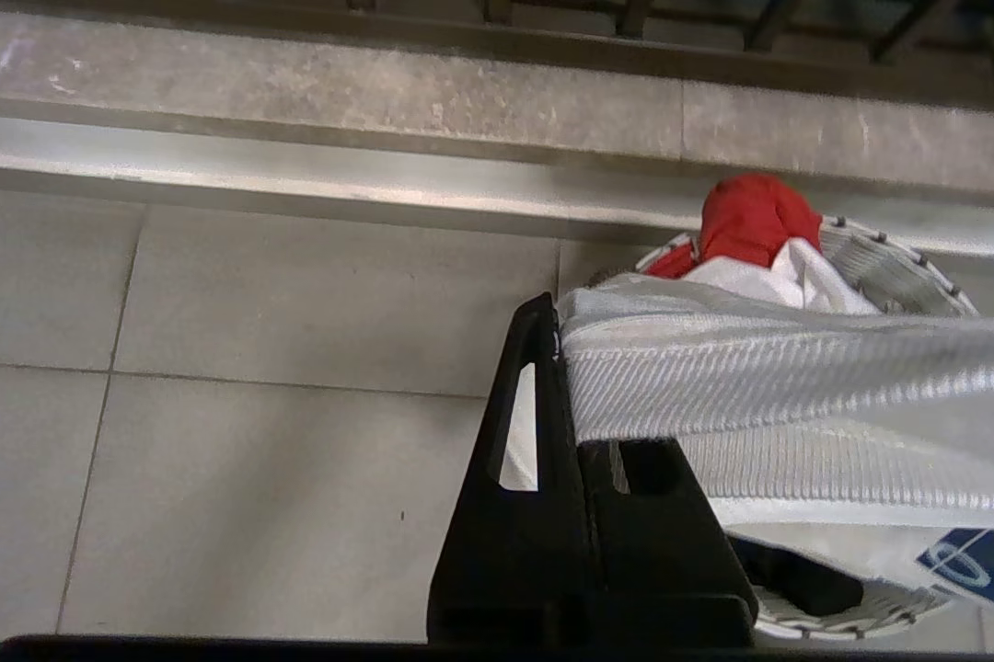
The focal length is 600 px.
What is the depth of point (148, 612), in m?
0.705
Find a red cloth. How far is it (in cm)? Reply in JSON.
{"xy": [758, 212], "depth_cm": 51.2}
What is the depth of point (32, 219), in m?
0.816
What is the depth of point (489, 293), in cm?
83.2
